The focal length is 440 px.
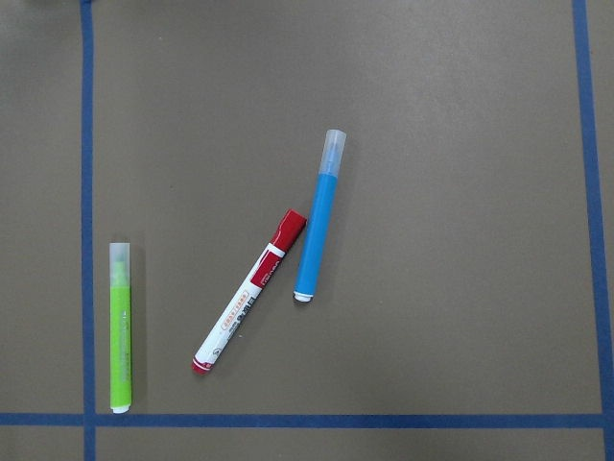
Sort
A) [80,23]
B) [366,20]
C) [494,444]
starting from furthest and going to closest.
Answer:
[80,23]
[366,20]
[494,444]

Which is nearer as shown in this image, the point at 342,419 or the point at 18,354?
the point at 342,419

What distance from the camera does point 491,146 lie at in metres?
0.337

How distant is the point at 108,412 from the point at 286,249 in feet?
0.640

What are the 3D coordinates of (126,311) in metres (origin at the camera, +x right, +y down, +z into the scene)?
(-0.145, 0.066, 0.354)

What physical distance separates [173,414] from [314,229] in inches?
7.24

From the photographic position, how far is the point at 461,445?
32.3 centimetres

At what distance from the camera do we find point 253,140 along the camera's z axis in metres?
0.359

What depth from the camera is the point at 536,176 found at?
332mm

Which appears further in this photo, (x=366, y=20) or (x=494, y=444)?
(x=366, y=20)

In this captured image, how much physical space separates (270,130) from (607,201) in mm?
260

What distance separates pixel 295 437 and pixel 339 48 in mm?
307

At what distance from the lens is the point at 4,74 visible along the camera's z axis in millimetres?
389

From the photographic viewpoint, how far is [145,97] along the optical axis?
0.372 metres

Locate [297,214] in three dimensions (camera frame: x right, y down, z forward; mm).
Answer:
(-7, -11, 342)

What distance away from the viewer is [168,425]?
0.349 meters

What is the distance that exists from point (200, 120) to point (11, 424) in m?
0.296

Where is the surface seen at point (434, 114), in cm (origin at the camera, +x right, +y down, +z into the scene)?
(9.9, -8.9, 34.4)

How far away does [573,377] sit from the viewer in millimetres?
318

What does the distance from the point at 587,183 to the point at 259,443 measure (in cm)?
31.5

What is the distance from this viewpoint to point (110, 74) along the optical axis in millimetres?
377

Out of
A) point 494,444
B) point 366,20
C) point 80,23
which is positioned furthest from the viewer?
point 80,23

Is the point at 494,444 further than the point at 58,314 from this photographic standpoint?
No
